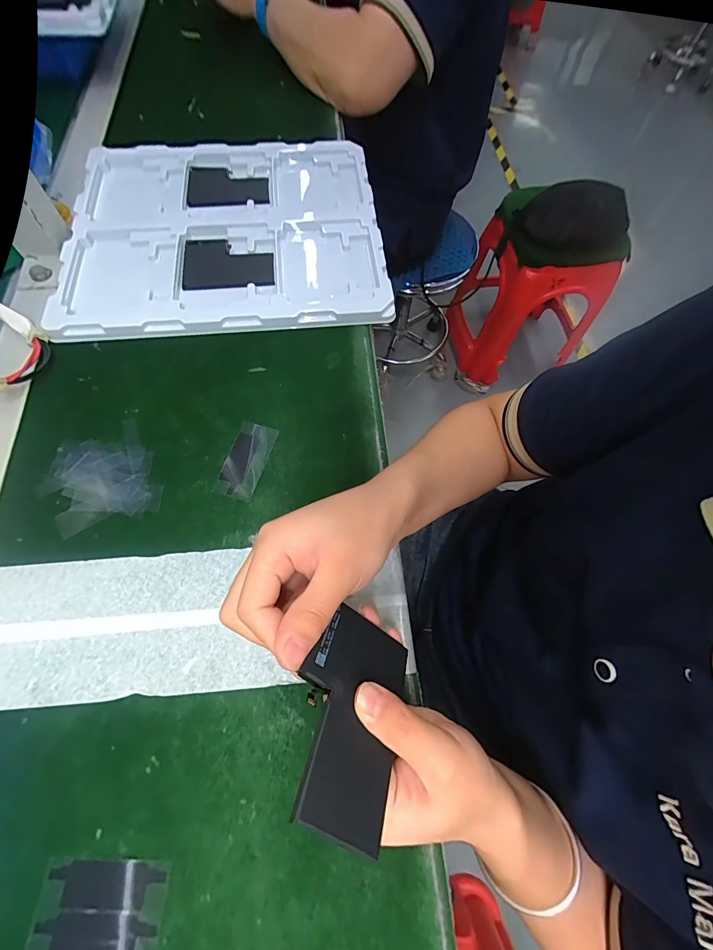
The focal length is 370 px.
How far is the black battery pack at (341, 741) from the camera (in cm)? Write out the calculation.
Edge pixels: (361, 615), (328, 836)
Actual span ≈ 10.6 cm
Apparent span = sqrt((361 - 328)^2 + (836 - 615)^2) = 223 px
Depth = focal length * actual span / apparent span = 370 * 10.6 / 223 = 17.6 cm
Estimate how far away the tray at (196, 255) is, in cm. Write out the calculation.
Edge pixels: (42, 315), (393, 295)
Actual span ≈ 37.1 cm
Apparent span = sqrt((393 - 42)^2 + (315 - 295)^2) = 352 px
Depth = focal length * actual span / apparent span = 370 * 37.1 / 352 = 39.0 cm
